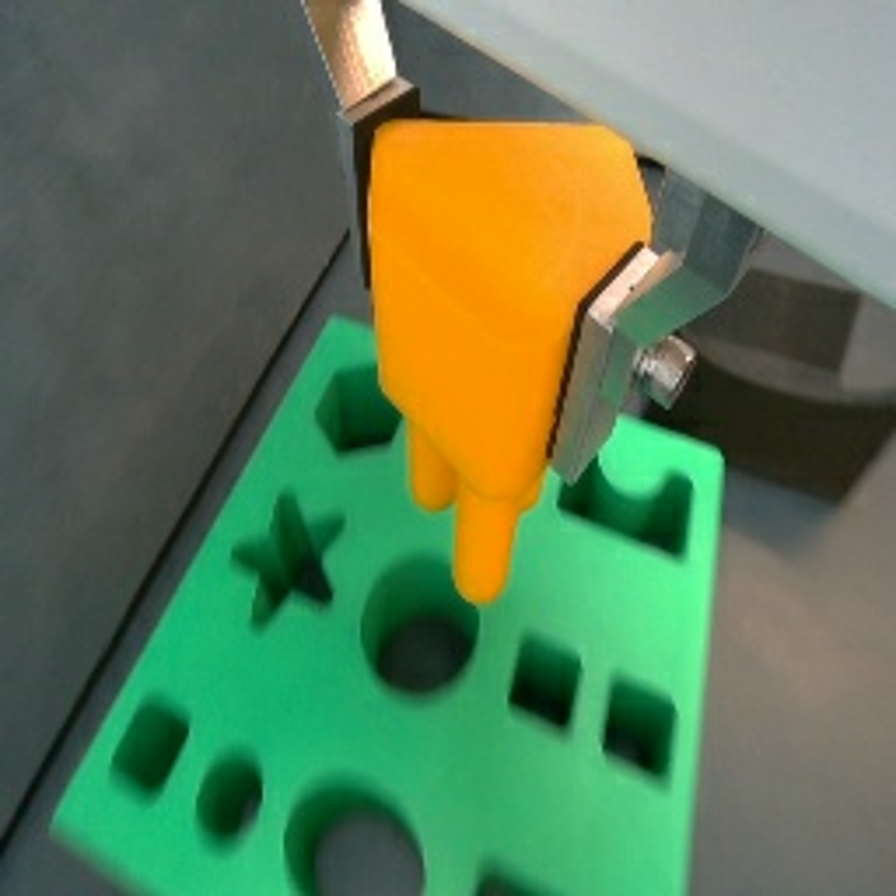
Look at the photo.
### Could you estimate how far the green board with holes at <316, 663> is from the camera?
Roughly 23.6cm from the viewpoint.

